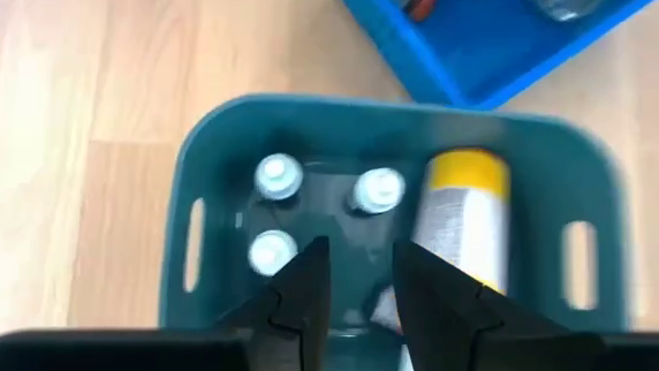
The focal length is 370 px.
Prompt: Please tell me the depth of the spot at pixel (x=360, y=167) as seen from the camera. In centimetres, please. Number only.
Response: 17.9

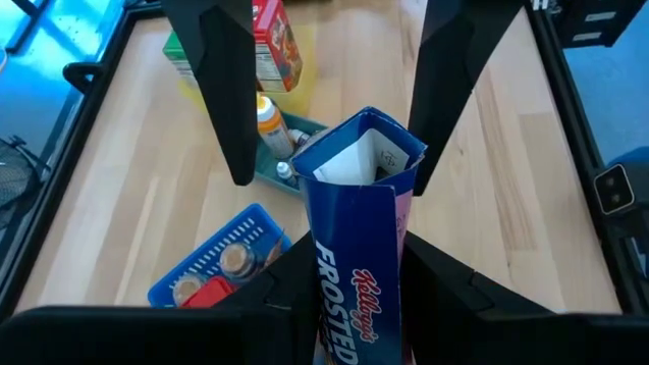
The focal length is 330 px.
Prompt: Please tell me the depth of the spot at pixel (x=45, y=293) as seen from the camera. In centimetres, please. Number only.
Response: 43.8

